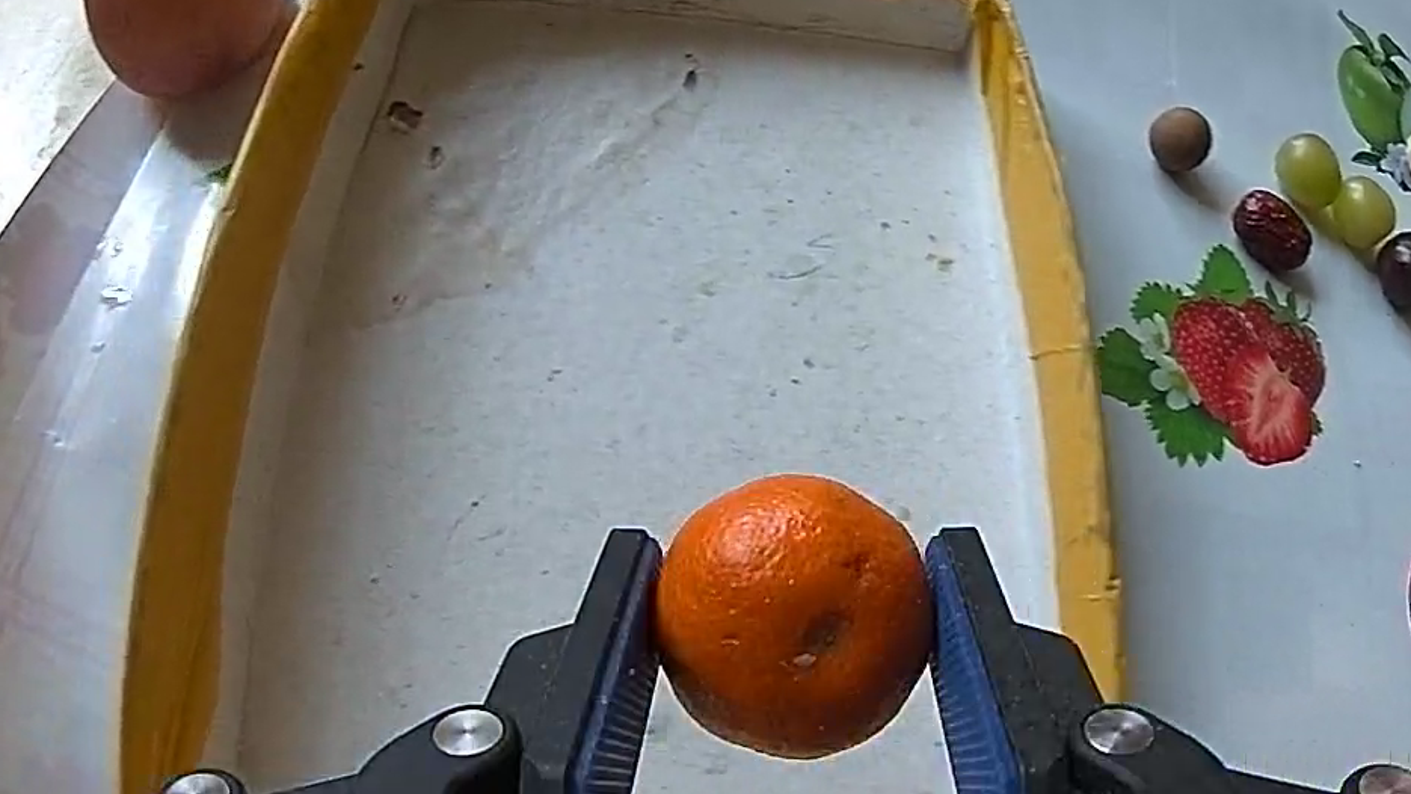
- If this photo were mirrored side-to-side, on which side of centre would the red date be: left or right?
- left
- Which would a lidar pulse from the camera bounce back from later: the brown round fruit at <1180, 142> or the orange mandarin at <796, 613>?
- the brown round fruit
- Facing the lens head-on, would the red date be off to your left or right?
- left
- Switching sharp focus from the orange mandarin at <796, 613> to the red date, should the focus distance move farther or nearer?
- farther
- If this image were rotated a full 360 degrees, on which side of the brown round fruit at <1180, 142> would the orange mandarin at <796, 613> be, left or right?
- left
